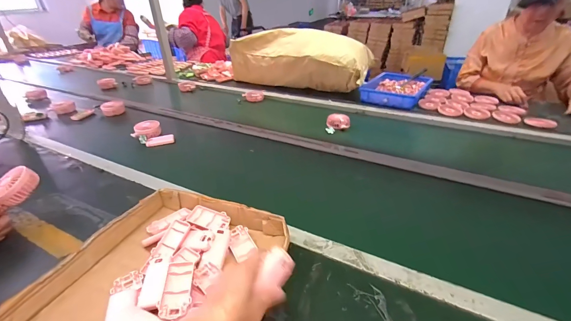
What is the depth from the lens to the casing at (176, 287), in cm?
47.6
